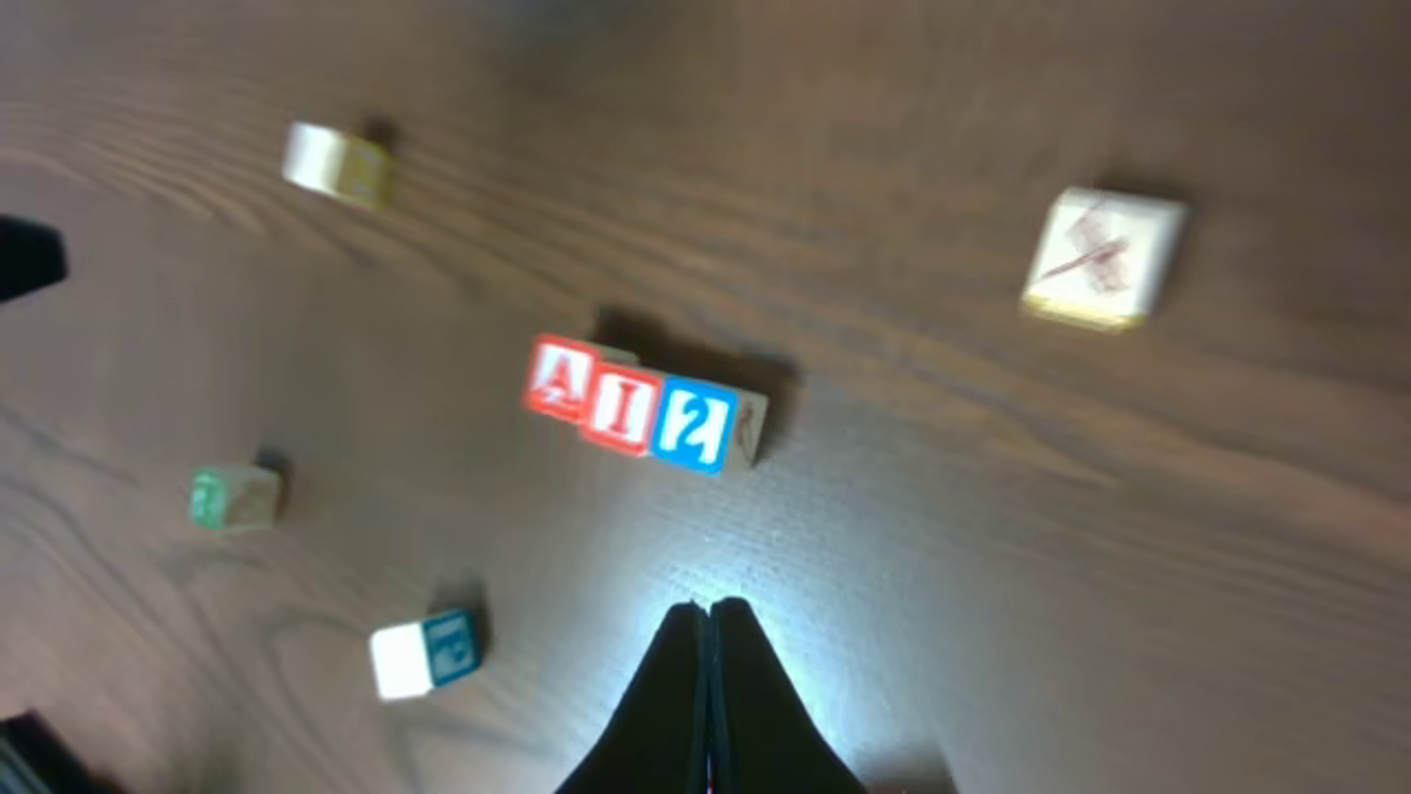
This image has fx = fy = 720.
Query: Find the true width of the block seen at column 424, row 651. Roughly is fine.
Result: 29 millimeters.
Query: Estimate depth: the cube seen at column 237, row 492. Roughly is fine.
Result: 382 millimeters.
